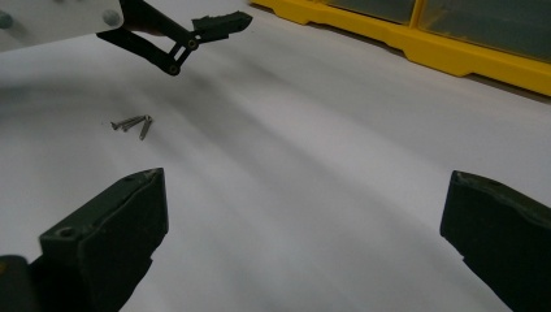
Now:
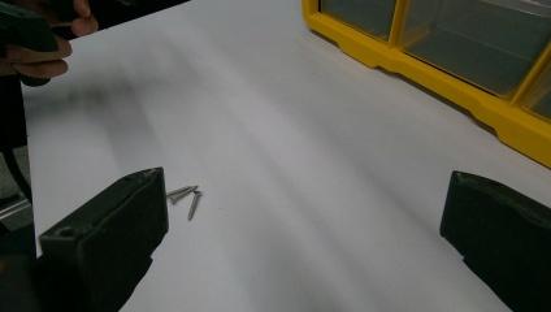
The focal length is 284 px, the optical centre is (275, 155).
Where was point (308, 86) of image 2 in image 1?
[249, 40]
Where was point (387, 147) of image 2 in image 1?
[320, 72]
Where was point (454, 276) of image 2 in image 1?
[378, 144]
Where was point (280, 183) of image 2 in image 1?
[226, 105]
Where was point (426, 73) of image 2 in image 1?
[347, 17]
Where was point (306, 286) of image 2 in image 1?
[254, 168]
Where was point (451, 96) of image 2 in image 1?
[368, 32]
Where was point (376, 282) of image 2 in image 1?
[315, 157]
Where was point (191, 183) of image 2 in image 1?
[141, 115]
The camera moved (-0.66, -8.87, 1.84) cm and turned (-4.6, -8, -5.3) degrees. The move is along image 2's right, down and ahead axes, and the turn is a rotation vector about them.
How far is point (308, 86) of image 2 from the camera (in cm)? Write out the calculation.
Match in image 1: (249, 40)
Lens distortion: small
Without the rotation = (249, 40) rotated by (4.6, 8, 5.3) degrees = (301, 12)
Shift in y = 12 - 86 = -74 px
Pixels from centre = 12 - 155 = -143 px
Depth = (focal length * move down - pixels from centre * move ahead) / shift = (284 * (-8.87) - (-143) * 1.84) / (-74) = (-2519.08 - (-263.12)) / (-74) = -2255.96 / (-74) = 30.5 cm
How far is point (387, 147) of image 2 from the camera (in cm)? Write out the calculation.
Match in image 1: (320, 72)
Lens distortion: small
Without the rotation = (320, 72) rotated by (4.6, 8, 5.3) degrees = (373, 50)
Shift in y = 50 - 147 = -97 px
Pixels from centre = 50 - 155 = -105 px
Depth = (focal length * move down - pixels from centre * move ahead) / shift = (284 * (-8.87) - (-105) * 1.84) / (-97) = (-2519.08 - (-193.2)) / (-97) = -2325.88 / (-97) = 24.0 cm
